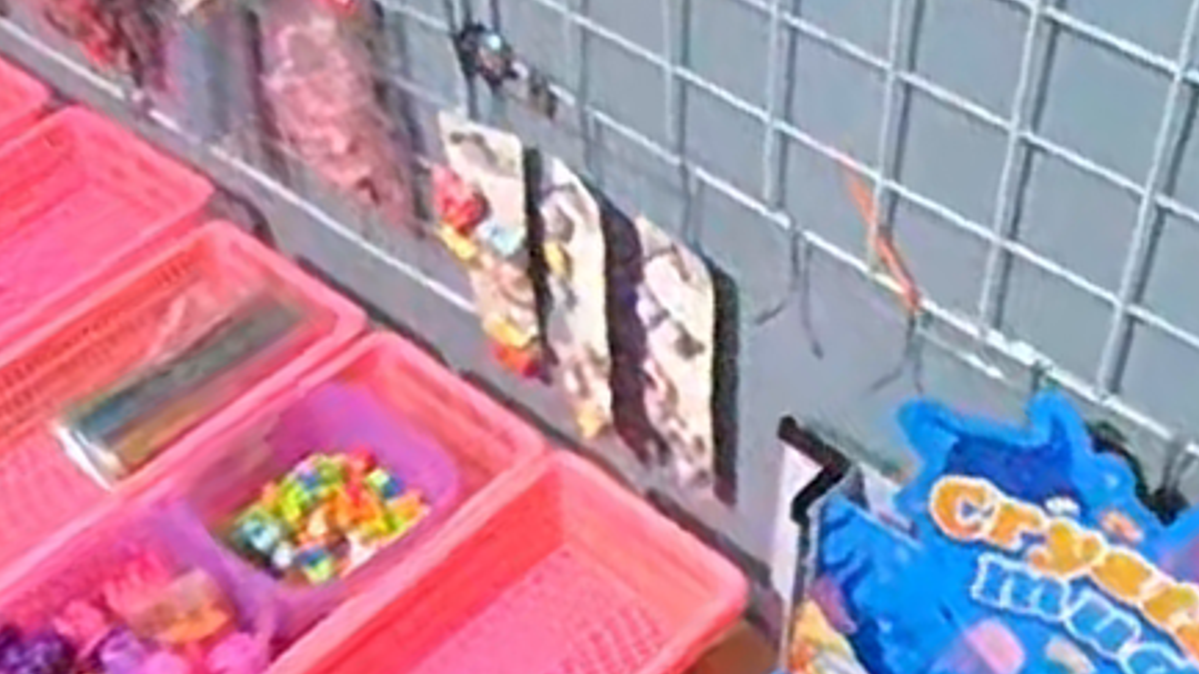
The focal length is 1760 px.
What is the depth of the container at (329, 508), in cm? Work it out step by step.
Opposite edges: (238, 569), (414, 423)
Real size ≈ 11.9 cm
Apparent size = √((414 - 238)² + (569 - 423)²) = 229 px
Distance from the camera = focal length × real size / apparent size = 1760 × 11.9 / 229 = 91.5 cm
